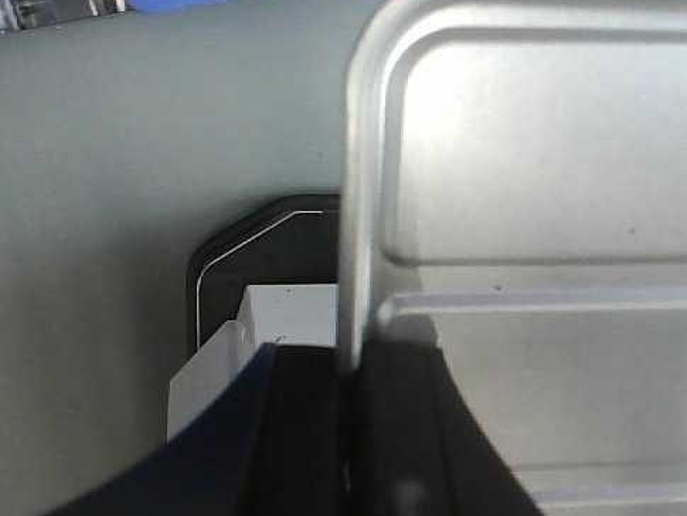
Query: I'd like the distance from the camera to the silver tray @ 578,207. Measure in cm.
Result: About 13.6 cm.
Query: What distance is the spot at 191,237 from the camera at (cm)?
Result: About 96.5 cm.
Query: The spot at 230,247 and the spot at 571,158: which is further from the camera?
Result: The spot at 230,247.
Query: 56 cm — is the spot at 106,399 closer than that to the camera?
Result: No.
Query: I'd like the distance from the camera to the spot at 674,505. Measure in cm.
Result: About 18.5 cm.
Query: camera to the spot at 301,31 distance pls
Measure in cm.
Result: About 93.2 cm.
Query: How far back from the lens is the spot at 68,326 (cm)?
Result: About 97.3 cm.
